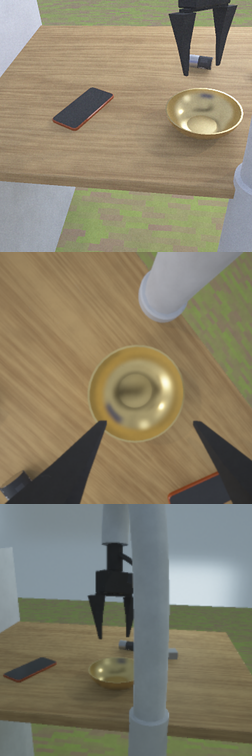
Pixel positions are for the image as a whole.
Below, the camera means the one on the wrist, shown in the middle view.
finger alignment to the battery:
20.0 cm left and 13.1 cm down
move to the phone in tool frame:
11.8 cm right, 22.9 cm down and 9.9 cm forward
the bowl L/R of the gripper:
left
